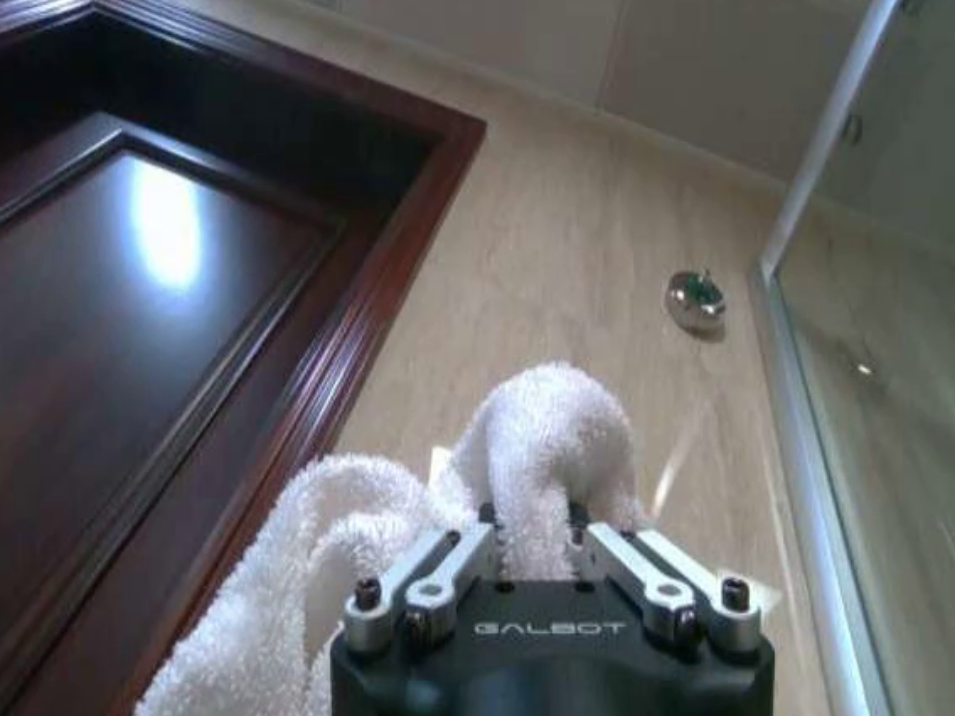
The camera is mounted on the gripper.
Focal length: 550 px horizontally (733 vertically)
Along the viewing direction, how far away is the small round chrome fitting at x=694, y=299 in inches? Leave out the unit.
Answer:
33.3
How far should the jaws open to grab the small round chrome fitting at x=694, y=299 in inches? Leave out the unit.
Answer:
3.7
